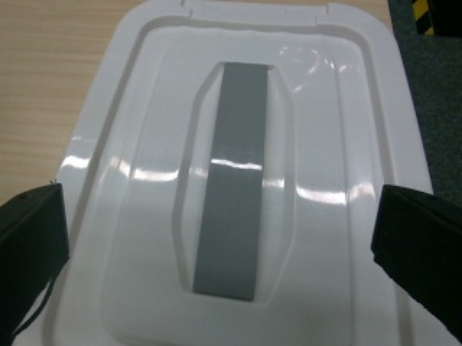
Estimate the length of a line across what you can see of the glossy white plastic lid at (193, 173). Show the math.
Real size ≈ 17.6 cm
Opposite edges: (59, 173), (428, 173)
Size in pixels = 428 − 59 = 369 px
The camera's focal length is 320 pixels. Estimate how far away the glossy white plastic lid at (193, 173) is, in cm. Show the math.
Distance from the camera = focal length × real size / size in pixels = 320 × 17.6 / 369 = 15.3 cm
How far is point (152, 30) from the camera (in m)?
0.205
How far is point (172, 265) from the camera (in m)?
0.140
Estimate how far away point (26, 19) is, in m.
0.225
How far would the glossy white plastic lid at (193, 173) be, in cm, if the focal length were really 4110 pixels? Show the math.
Distance from the camera = focal length × real size / size in pixels = 4110 × 17.6 / 369 = 196.0 cm
